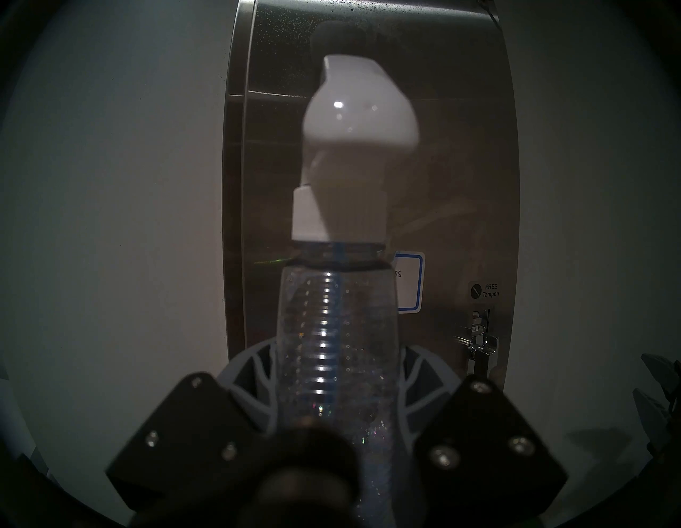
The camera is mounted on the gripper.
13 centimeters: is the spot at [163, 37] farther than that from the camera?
yes
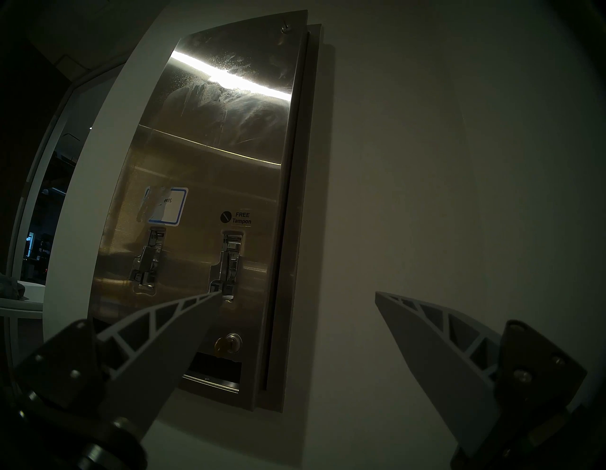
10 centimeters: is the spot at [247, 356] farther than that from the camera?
yes
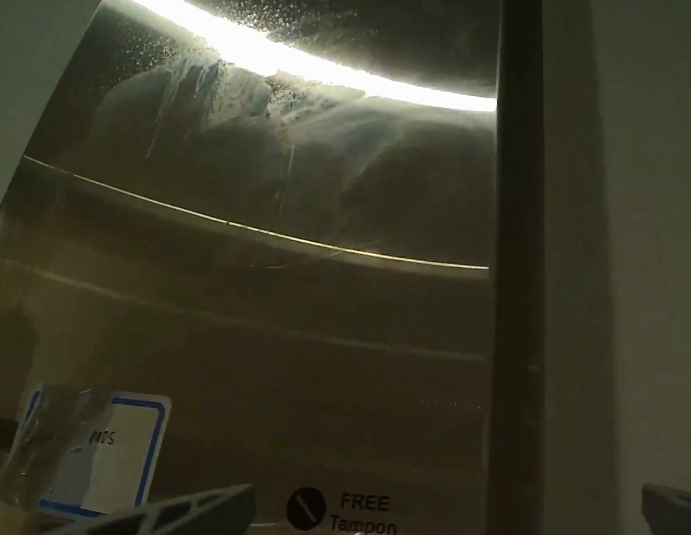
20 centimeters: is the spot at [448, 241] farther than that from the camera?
yes
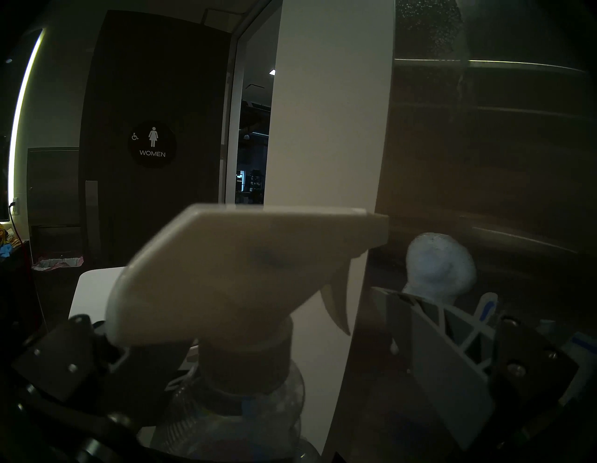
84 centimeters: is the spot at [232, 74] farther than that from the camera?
yes
